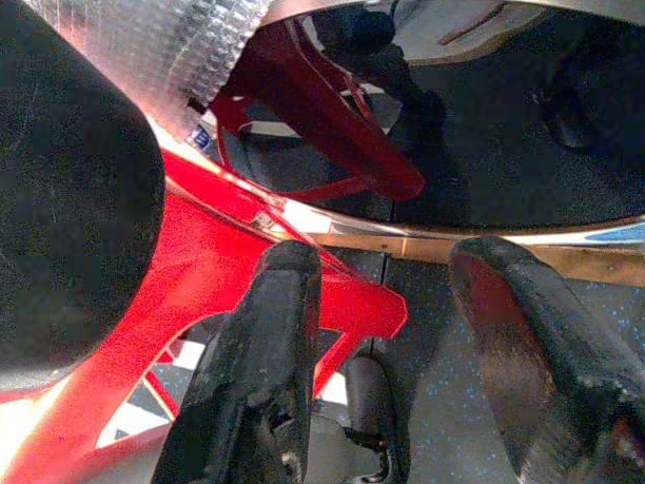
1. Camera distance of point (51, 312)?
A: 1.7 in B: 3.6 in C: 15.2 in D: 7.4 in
D
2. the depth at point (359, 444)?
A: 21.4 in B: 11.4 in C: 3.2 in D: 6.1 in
A
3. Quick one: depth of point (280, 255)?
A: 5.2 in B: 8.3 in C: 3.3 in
C
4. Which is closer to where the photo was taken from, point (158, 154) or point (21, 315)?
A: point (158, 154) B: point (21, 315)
B
